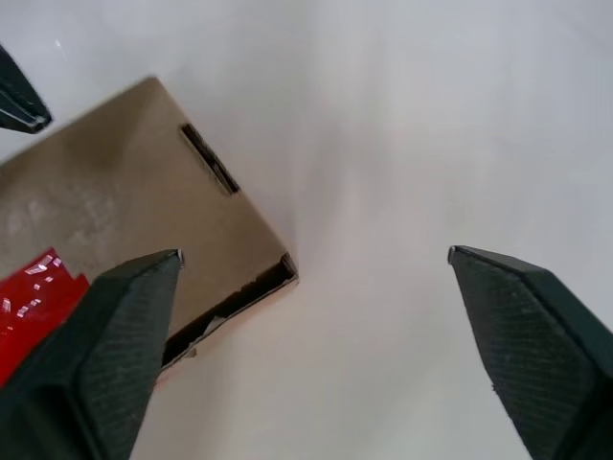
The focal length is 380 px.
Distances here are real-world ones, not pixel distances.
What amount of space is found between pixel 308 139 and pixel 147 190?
9.7 centimetres

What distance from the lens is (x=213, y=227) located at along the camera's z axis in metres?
0.122

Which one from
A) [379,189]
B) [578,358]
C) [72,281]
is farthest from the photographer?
[379,189]

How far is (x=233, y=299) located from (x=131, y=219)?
4.4cm

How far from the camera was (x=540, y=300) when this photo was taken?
67 mm

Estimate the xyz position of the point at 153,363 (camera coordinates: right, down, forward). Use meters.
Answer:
(-0.031, 0.029, 0.080)

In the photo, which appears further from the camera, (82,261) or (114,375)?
(82,261)

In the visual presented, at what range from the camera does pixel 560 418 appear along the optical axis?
0.062m

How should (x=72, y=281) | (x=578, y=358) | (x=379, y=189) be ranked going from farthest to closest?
(x=379, y=189) → (x=72, y=281) → (x=578, y=358)

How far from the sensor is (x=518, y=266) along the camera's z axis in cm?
7.8

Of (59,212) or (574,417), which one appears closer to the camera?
(574,417)

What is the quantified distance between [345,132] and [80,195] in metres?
0.128

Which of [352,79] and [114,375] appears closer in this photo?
[114,375]

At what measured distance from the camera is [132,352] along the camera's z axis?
7.0 cm

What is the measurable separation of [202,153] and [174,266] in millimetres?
51

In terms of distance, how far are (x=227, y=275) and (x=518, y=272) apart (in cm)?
7.8

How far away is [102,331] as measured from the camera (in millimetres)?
61

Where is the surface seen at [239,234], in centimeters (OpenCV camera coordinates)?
(-1.9, 0.2, 12.1)

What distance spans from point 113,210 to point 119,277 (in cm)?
6.1

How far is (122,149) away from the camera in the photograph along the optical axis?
133 mm

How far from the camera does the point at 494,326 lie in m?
0.081

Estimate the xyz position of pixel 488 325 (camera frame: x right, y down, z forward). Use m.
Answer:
(0.042, 0.022, 0.083)

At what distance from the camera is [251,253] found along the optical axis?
0.118m
